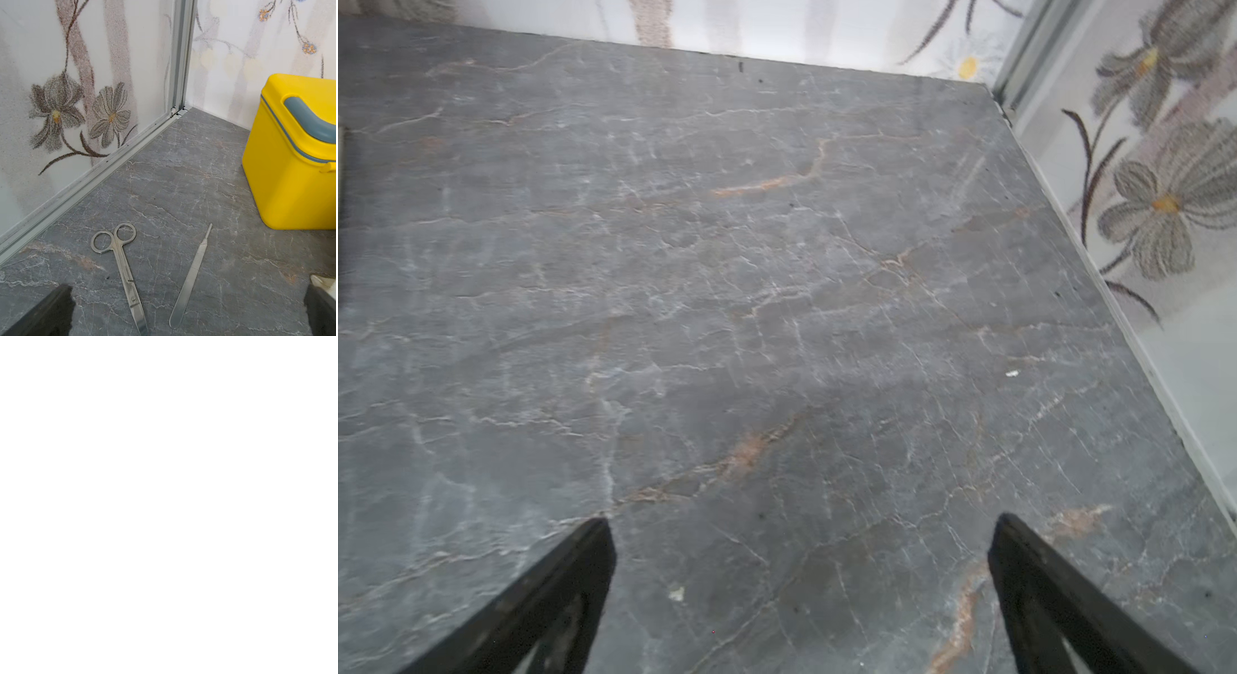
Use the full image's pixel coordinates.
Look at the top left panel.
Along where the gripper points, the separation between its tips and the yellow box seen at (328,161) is 0.145 m.
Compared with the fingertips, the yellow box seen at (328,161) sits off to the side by 0.140 m right.
